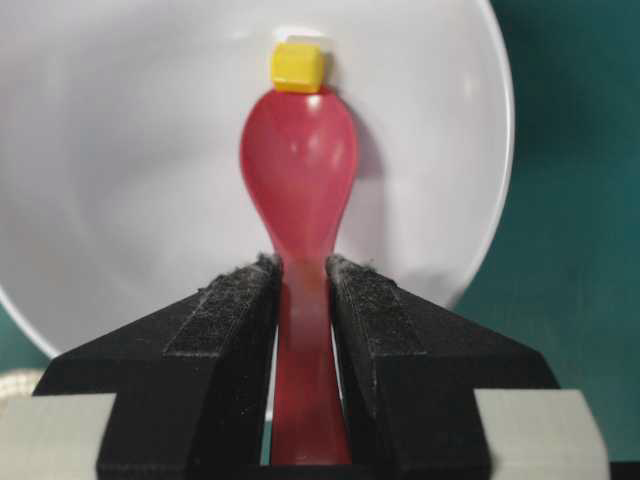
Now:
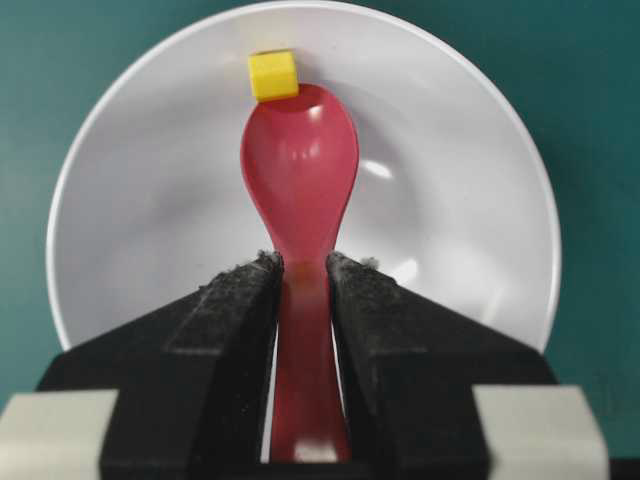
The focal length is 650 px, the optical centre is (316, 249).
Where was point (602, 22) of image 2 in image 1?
out of view
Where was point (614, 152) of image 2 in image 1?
[583, 20]
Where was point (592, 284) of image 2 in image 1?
[557, 167]
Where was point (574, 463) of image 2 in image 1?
on the gripper
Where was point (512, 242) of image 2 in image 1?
[458, 119]
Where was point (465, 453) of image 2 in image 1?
on the gripper
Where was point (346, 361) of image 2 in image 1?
on the gripper
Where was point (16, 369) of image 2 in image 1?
out of view
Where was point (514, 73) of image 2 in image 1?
out of view
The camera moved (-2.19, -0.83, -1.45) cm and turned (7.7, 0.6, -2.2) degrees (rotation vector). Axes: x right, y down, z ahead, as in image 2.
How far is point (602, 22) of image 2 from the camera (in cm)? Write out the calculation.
Match in image 1: out of view, so can't triangulate
Depth ≈ 26.1 cm
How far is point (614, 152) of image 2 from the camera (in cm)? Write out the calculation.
Match in image 1: (583, 20)
Lens distortion: small
With the camera's turn undone = (583, 20) rotated by (-7.7, -0.6, 2.2) degrees = (572, 125)
Parallax in x = 572 - 614 = -42 px
Pixels from centre = 572 - 316 = 256 px
Depth = (focal length · move right - pixels from centre · move ahead) / parallax = (650 · (-2.19) - 256 · (-1.45)) / (-42) = (-1423.5 - (-371.2)) / (-42) = -1052.3 / (-42) = 25.1 cm
